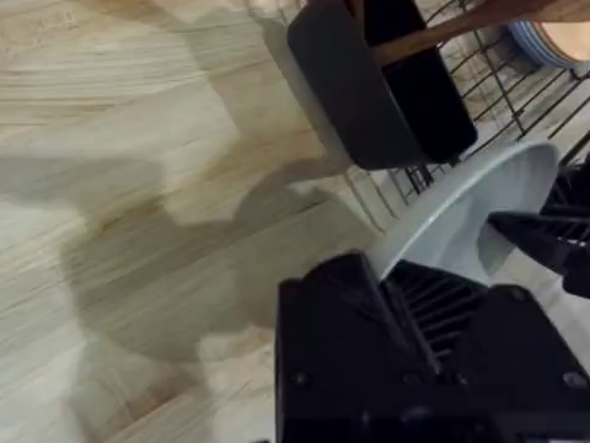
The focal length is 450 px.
Q: What's the depth to the surface at (529, 73)? In inches, please. A rough figure will do. Reply in plain English.
A: The surface at (529, 73) appears at a camera distance of 23 inches.
Q: Distance of the surface at (568, 32) from the lens? In inches, please. A rough figure will do. Reply in plain English.
A: Seen from the camera, the surface at (568, 32) lies at a depth of 21 inches.
Q: Tell me the distance from the viewpoint to the surface at (4, 47). In inches, please. A rough figure will do. Reply in plain English.
A: From where the picture was taken, the surface at (4, 47) is about 12 inches away.
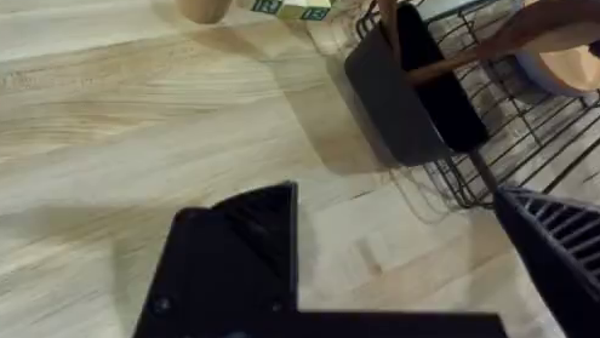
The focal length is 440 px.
Q: What's the depth to the surface at (138, 23)? In inches, please. A rough figure will do. Reply in plain English.
A: The surface at (138, 23) appears at a camera distance of 18 inches.
Q: Distance of the surface at (478, 11) from the lens? In inches, please. A rough figure will do. Reply in plain English.
A: Seen from the camera, the surface at (478, 11) lies at a depth of 26 inches.
Q: Tell me the distance from the viewpoint to the surface at (320, 172). In inches, please. A rough figure will do. Reply in plain English.
A: From where the picture was taken, the surface at (320, 172) is about 20 inches away.
